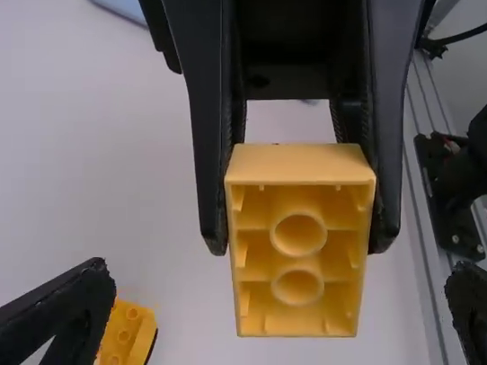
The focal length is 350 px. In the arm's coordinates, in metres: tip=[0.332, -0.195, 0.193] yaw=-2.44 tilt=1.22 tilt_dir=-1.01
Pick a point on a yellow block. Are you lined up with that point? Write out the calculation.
Yellow block: at (297, 244)
Going straight down, the gripper lands at: (279, 280)
Gap right in the image ≈ -0.004 m
Gap up in the image ≈ 0.000 m
Image right, in the arm's axes = (cos(yaw), sin(yaw)) = (cos(-2.44), sin(-2.44)) = (-0.764, -0.645)
Image up, in the arm's axes = (-sin(yaw), cos(yaw)) = (0.645, -0.764)
Move = gap right × image right + gap up × image up = -0.004 × (-0.764, -0.645) + 0.000 × (0.645, -0.764) = (0.003, 0.003) m
Goal = tip + move = (0.332, -0.195) + (0.003, 0.003) = (0.335, -0.192) m
Distance to move = √(0.003² + 0.003²) = 0.004 m
Lined up (within 0.02 m)? 0.004 < 0.02, so yes
